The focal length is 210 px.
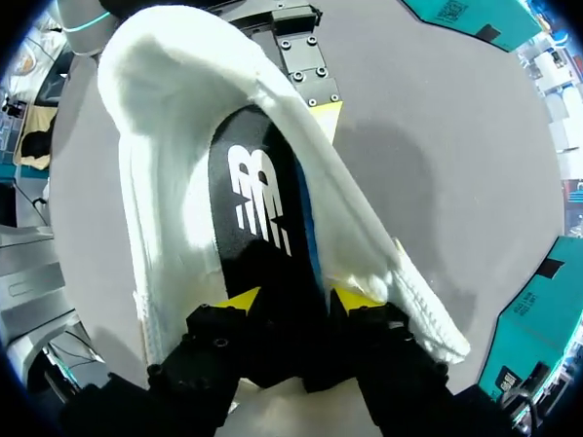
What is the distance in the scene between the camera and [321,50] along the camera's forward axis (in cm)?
13.8

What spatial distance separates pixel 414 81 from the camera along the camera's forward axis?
0.446 ft

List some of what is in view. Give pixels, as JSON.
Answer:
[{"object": "black insole", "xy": [259, 195]}, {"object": "shoe", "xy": [168, 185]}]

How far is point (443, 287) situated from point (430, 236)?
0.182 ft

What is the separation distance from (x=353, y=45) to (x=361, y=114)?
0.081 meters

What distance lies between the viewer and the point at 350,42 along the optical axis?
0.446 feet

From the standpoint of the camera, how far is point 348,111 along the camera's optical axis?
14.1 centimetres

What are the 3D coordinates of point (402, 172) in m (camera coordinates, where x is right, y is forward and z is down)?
(0.086, 0.142, -0.036)

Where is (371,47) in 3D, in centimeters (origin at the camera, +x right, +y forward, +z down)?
(7.5, 13.5, -16.4)

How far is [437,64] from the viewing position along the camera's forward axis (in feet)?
0.435

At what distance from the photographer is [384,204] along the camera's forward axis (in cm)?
14.4

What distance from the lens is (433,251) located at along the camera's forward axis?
0.473 feet

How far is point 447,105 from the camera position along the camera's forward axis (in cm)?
13.6

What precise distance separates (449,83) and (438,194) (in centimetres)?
13.0
